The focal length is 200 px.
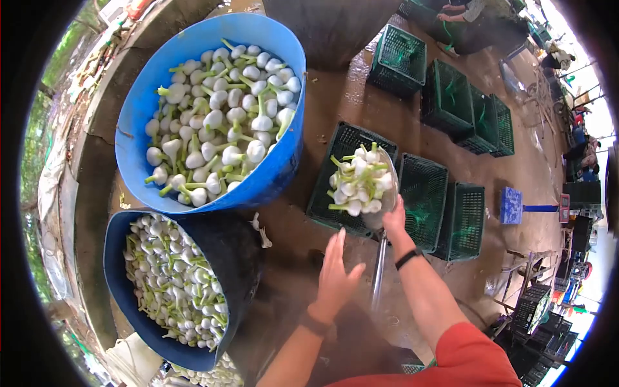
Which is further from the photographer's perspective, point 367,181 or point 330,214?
point 330,214

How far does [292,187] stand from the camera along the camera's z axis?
1.020 meters

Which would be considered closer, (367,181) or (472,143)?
(367,181)

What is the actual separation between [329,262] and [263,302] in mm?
836

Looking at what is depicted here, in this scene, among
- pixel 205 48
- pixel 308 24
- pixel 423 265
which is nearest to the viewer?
pixel 423 265

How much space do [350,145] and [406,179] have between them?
305mm

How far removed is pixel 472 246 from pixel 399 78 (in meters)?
1.133

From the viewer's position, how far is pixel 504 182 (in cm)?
126.8

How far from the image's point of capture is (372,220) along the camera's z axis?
2.232 feet

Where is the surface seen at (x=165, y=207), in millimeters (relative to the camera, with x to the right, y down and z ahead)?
(-366, 39, 359)

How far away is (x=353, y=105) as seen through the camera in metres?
1.104

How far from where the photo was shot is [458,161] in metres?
1.198

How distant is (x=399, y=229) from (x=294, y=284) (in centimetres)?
76.2

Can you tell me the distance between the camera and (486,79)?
1.291 m

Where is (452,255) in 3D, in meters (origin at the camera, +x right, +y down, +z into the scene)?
(0.767, 0.379, 0.918)

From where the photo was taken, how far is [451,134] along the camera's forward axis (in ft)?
3.687

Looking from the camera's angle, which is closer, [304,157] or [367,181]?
[367,181]

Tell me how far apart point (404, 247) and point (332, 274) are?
0.626 ft

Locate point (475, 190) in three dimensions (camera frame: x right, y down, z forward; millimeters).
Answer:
(942, -1, 932)

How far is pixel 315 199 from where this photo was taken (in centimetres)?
84.7

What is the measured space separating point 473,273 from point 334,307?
5.262ft

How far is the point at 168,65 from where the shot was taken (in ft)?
1.310

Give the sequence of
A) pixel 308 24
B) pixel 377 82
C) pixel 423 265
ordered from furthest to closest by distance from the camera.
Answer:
pixel 377 82, pixel 308 24, pixel 423 265
